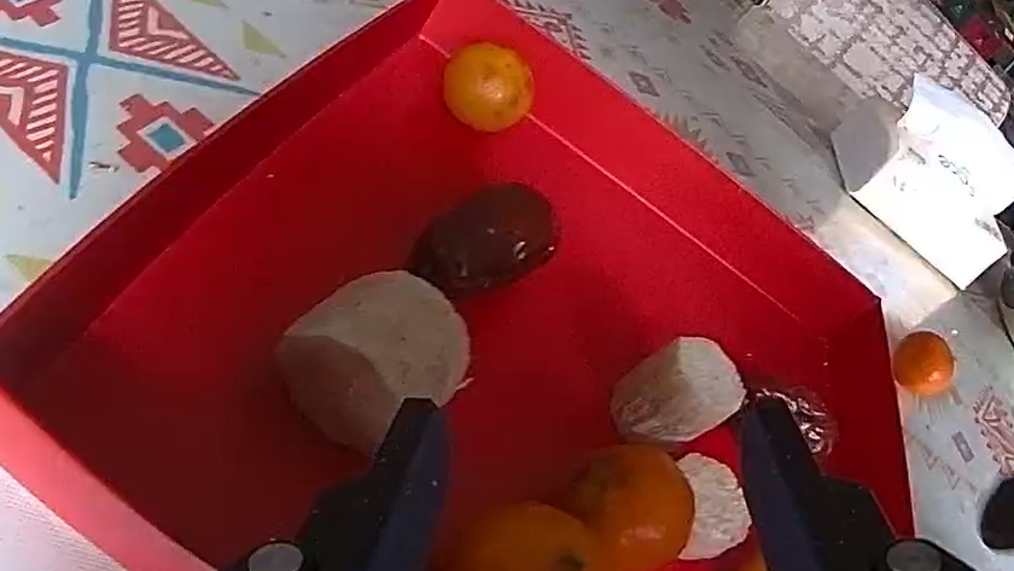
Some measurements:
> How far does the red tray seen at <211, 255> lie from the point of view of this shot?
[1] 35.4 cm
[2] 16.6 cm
2
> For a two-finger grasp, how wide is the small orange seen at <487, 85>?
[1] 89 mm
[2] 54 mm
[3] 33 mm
3
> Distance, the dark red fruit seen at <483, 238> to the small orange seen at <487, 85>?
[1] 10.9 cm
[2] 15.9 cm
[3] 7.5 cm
3
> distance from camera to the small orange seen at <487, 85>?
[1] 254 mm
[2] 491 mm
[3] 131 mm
1
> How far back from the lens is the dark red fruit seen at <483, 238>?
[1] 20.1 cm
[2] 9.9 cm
1
